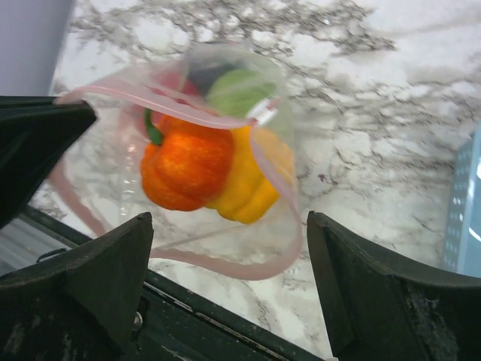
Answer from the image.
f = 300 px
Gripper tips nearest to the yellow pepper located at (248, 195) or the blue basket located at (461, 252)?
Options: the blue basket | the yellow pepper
the yellow pepper

